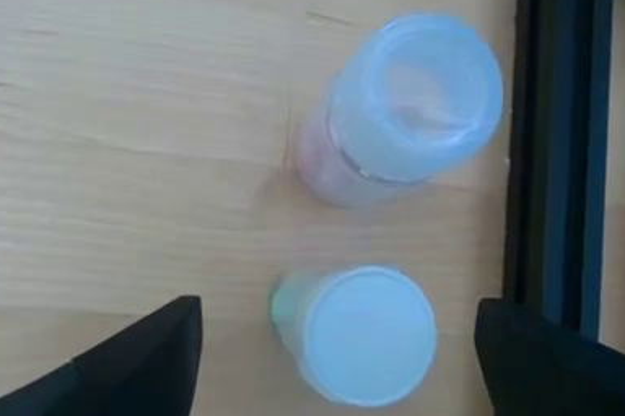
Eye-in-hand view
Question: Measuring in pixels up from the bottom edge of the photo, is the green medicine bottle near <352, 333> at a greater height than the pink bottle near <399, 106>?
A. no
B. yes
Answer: A

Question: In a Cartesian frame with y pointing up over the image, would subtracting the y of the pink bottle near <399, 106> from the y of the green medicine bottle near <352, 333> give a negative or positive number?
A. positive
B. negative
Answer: B

